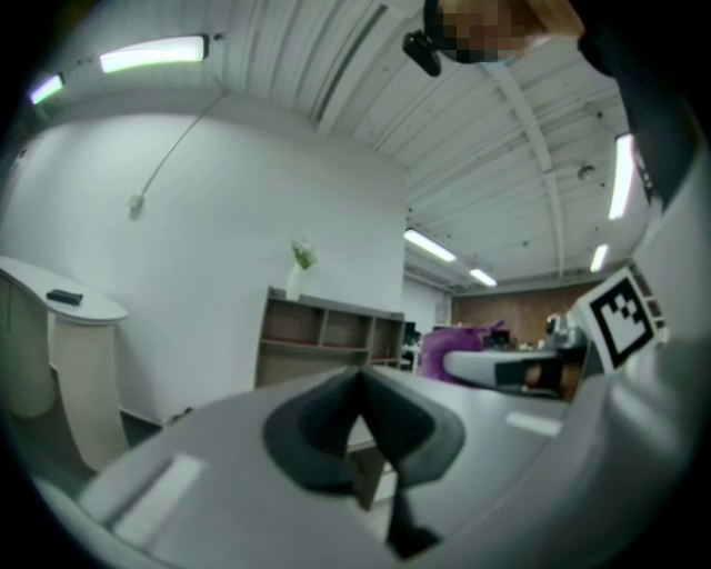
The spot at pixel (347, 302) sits 107.5 centimetres from the camera.
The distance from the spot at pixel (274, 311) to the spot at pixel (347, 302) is 44.4 centimetres.
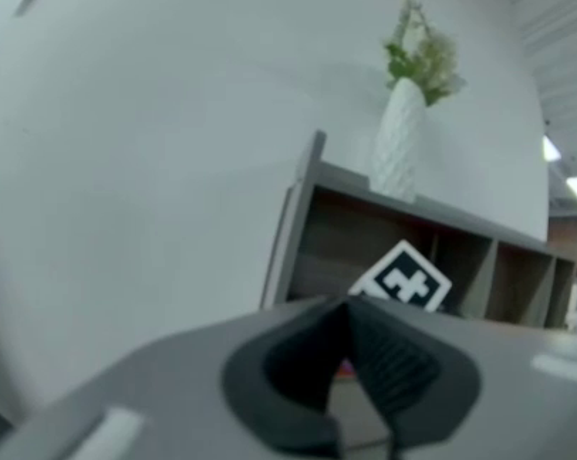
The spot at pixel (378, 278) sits 17.3 centimetres from the camera.
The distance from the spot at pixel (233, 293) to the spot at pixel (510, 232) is 68.8 centimetres.
